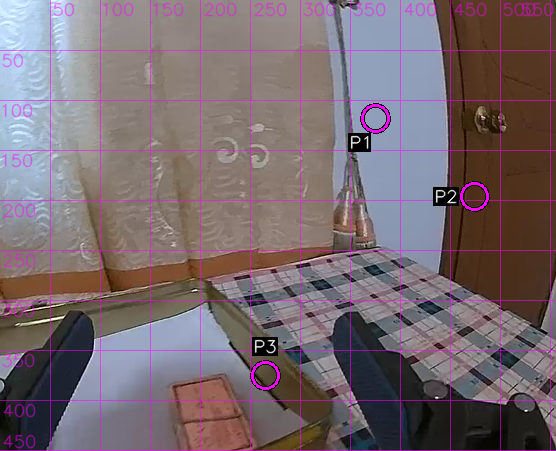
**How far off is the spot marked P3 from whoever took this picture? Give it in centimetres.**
24.2 cm

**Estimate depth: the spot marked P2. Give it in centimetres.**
70.1 cm

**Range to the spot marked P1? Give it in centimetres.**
54.1 cm

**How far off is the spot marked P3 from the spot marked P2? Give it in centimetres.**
66.7 cm

